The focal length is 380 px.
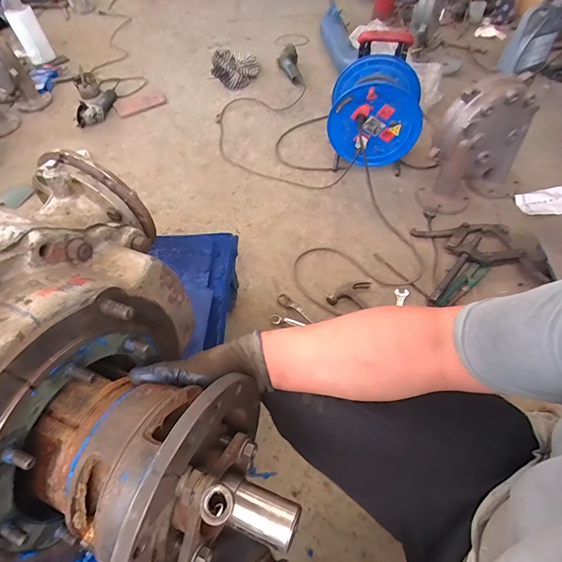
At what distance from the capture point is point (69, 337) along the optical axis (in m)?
0.38

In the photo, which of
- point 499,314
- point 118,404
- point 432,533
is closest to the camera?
point 499,314

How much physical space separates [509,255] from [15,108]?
7.053ft

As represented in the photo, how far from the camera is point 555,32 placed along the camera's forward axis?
1.79 meters

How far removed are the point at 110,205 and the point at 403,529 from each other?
0.64 meters

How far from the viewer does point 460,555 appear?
401 millimetres

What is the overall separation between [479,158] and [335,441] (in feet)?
3.56

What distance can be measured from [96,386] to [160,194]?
1.06m

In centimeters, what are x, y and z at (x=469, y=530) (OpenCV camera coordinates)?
(20.4, 27.1, 41.0)

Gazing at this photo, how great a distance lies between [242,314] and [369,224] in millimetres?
530

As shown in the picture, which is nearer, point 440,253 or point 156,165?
point 440,253

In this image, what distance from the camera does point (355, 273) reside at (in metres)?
1.13

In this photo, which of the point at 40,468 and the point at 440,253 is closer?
the point at 40,468

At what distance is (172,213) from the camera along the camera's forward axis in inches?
51.67

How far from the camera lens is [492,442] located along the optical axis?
1.486 feet

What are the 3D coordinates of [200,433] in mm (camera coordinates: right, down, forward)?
(-73, 139, 343)

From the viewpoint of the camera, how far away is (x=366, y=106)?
46.45 inches

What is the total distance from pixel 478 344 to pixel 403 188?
3.643 feet

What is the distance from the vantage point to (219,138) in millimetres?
1638

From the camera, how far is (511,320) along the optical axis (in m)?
0.33

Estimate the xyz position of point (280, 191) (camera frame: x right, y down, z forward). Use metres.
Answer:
(-0.003, -0.330, 1.393)

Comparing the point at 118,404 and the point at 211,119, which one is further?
the point at 211,119

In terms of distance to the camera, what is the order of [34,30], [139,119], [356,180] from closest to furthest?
[356,180], [139,119], [34,30]
